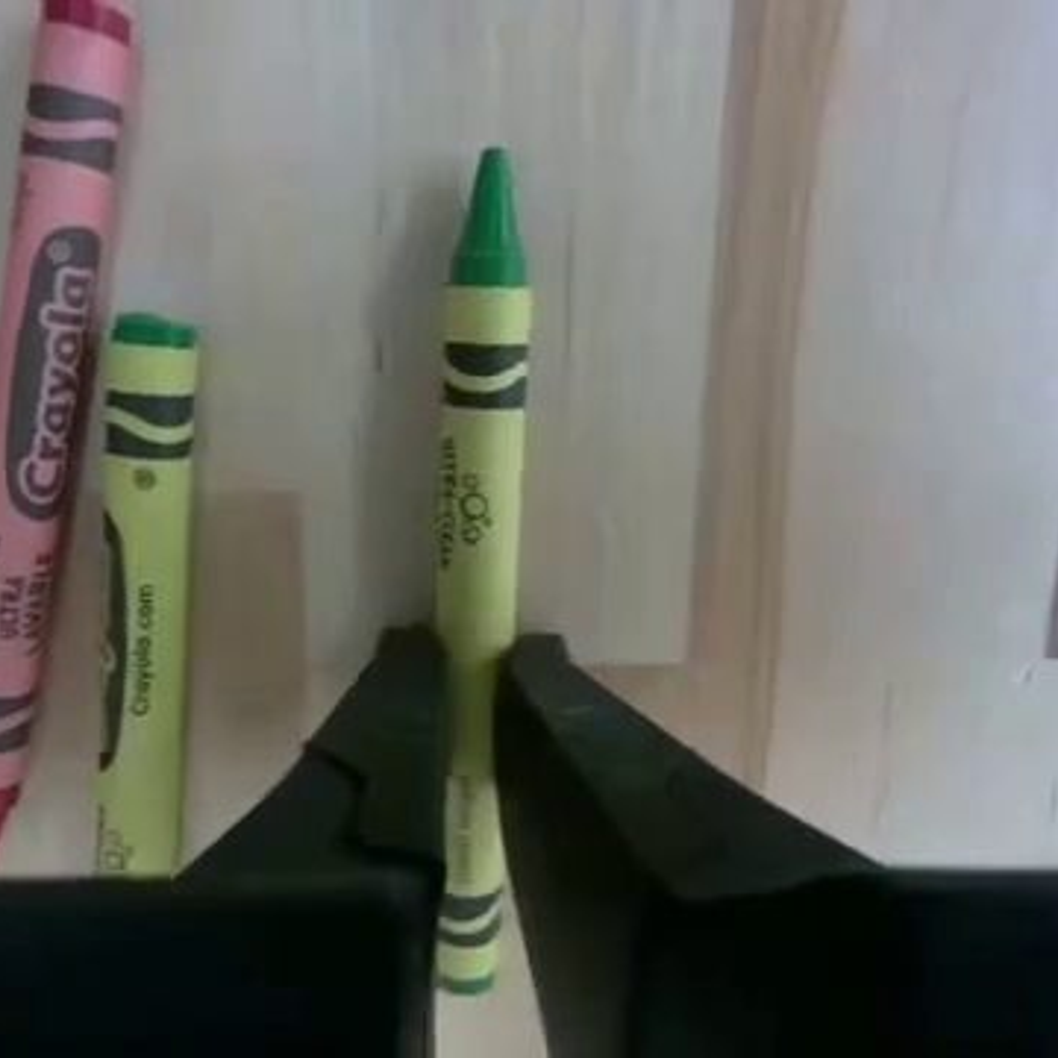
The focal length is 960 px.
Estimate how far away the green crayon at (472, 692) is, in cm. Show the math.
Actual size ≈ 9.1 cm
Endpoints: (460, 994), (495, 152)
Size in pixels = √((495 - 460)² + (994 - 152)²) = 843 px
Distance from the camera = focal length × actual size / size in pixels = 960 × 9.1 / 843 = 10.4 cm
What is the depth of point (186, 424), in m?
0.10
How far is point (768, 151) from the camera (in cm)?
9.8
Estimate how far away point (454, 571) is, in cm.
9.9
